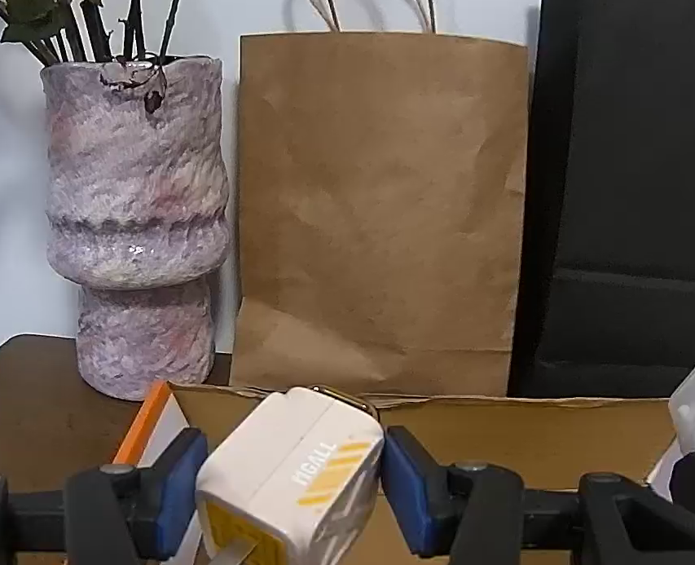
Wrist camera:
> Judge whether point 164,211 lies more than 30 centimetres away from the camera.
yep
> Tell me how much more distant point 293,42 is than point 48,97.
Around 5.3 centimetres deeper.
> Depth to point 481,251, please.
It's 41.3 centimetres away.
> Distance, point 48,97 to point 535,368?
The distance is about 37.1 centimetres.
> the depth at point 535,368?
Somewhere near 39.7 centimetres.
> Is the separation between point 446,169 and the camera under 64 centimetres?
yep
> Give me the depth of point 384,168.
Depth: 40.7 centimetres.
